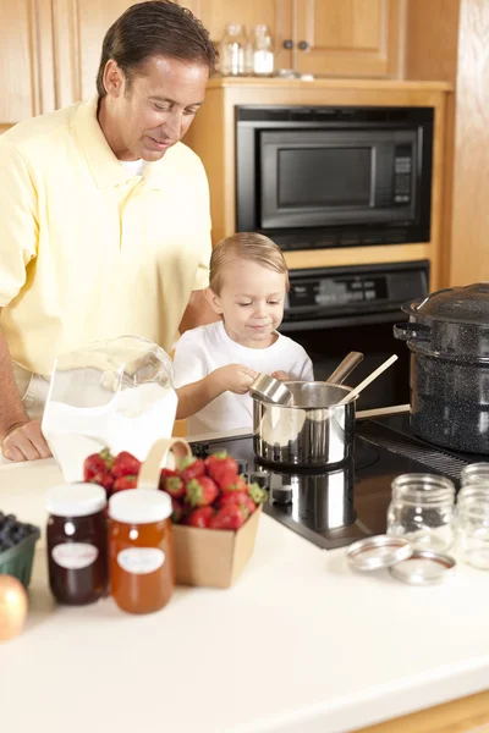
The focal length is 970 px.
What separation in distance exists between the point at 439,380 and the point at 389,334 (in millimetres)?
1735

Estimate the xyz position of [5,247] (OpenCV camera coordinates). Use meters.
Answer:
(-0.46, -0.23, 1.88)

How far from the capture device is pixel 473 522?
3.95 ft

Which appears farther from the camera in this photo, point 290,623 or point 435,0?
point 435,0

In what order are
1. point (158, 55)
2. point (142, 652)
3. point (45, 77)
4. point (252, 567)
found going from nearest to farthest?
1. point (142, 652)
2. point (252, 567)
3. point (158, 55)
4. point (45, 77)

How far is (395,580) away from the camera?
3.79ft

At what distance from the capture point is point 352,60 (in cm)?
337

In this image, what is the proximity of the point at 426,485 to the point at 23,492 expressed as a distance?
0.59 meters

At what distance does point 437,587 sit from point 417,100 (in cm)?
244

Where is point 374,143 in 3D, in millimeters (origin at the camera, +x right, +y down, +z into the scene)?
(431, -739, 3213)

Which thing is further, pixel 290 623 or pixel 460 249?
pixel 460 249

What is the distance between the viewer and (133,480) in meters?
1.14

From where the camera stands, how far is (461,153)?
10.9 feet

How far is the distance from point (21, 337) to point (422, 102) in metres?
1.85

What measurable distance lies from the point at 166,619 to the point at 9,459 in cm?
70

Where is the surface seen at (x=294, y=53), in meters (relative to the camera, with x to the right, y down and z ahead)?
(0.17, -1.05, 3.25)

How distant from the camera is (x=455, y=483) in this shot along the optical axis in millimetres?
1446

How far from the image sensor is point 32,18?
2838 mm

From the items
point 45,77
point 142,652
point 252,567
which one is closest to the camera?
point 142,652

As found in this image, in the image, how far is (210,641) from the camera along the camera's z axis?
3.29 feet

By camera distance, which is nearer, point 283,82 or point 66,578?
point 66,578

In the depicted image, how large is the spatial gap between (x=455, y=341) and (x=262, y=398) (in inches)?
13.0

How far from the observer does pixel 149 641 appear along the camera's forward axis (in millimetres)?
1007
